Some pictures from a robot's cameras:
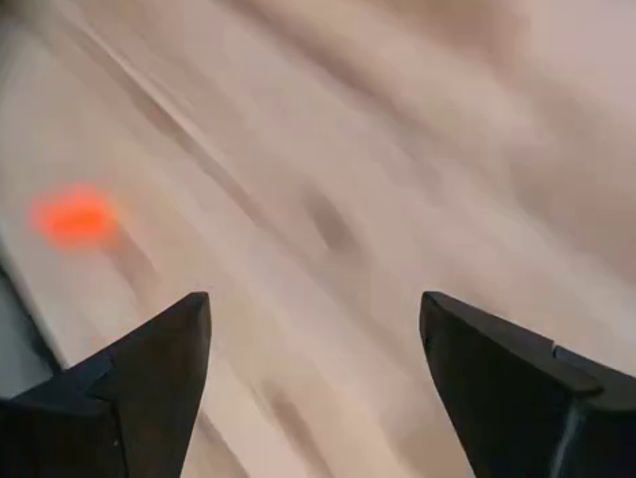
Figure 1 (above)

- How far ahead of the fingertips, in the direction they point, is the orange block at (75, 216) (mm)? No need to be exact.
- 275mm
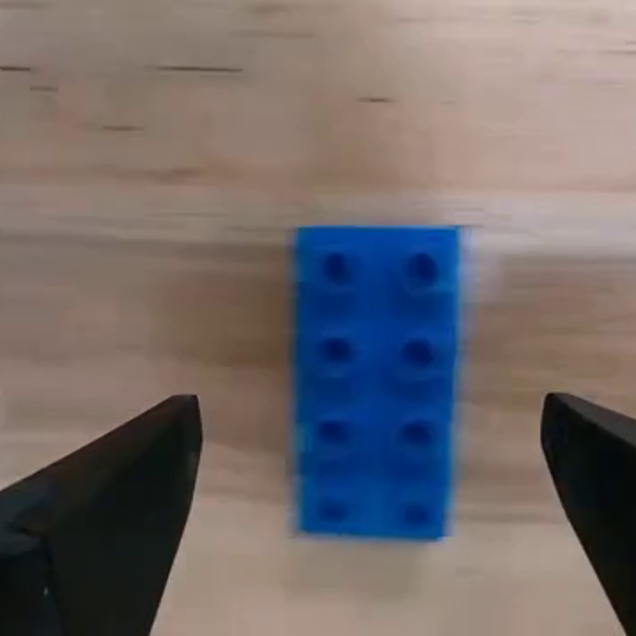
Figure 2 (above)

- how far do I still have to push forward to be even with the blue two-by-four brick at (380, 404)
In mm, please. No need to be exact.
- 7mm
